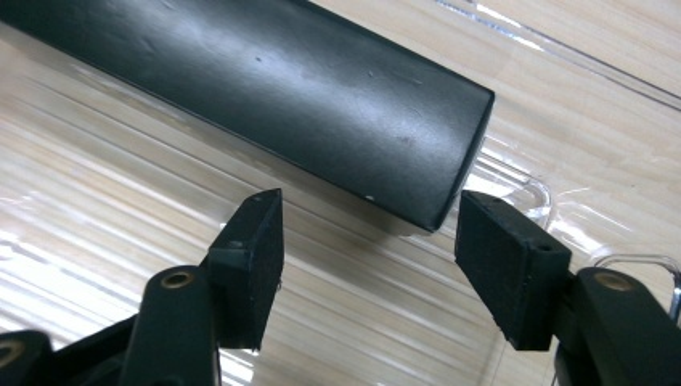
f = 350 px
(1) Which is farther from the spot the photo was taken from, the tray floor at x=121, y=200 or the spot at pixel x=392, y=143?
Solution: the tray floor at x=121, y=200
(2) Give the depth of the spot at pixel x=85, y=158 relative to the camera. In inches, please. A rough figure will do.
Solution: 6 inches
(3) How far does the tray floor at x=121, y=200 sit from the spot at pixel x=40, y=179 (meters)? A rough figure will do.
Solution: 0.04 meters
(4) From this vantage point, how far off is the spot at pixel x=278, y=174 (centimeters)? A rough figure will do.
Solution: 16 centimeters
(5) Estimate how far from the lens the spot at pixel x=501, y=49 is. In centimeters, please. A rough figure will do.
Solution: 18 centimeters
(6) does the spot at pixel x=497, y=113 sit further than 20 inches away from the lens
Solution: no
